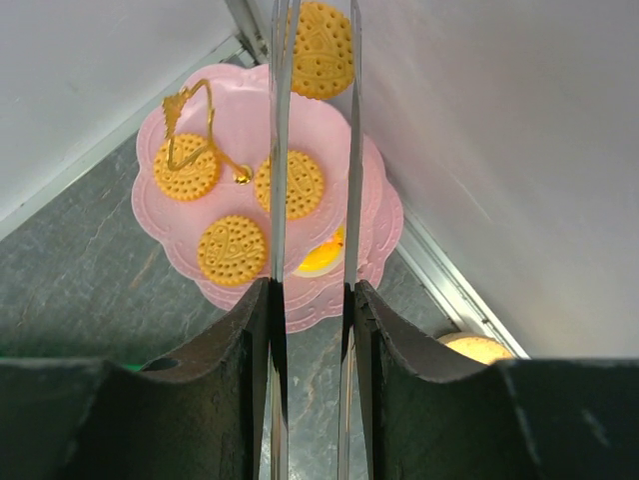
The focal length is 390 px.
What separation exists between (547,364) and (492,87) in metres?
0.181

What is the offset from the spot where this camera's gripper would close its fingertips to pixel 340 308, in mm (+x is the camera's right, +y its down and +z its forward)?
(29, 59, 298)

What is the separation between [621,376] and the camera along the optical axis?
3.4 cm

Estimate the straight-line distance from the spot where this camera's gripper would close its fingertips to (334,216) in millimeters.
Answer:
116

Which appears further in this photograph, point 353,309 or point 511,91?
point 511,91

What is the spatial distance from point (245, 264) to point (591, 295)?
21.5 centimetres

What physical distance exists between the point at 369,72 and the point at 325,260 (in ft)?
0.511

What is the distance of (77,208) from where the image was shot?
0.521 m

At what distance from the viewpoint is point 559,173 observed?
18.2 centimetres

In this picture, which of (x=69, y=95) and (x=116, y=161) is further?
(x=116, y=161)

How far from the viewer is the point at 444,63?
204 millimetres

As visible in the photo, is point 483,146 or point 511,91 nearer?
point 511,91

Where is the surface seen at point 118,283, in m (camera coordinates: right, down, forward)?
(-0.258, 0.054, 0.502)

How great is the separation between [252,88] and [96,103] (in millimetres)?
320

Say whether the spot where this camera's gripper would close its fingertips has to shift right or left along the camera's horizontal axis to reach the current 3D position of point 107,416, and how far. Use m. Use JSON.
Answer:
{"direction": "left", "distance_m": 0.016}

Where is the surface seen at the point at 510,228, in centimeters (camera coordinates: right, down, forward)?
(13.4, -0.9, 27.1)

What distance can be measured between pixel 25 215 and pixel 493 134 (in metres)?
0.590

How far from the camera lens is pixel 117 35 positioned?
0.430 meters

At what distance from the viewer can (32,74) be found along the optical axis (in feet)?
1.335

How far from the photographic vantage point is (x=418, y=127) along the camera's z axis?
0.294m

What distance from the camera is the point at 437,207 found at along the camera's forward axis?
1.280 feet

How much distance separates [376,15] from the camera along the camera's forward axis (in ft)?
0.762

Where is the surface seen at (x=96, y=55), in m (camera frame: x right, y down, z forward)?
(-0.248, -0.208, 0.434)

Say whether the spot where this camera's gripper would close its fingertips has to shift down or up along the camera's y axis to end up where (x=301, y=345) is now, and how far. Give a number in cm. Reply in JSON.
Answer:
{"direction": "down", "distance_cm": 10.6}

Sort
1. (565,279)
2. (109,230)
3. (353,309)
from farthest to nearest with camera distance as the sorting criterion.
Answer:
(109,230), (565,279), (353,309)

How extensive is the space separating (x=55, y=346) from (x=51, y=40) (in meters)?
0.364

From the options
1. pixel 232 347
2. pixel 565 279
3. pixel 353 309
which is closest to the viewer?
pixel 232 347
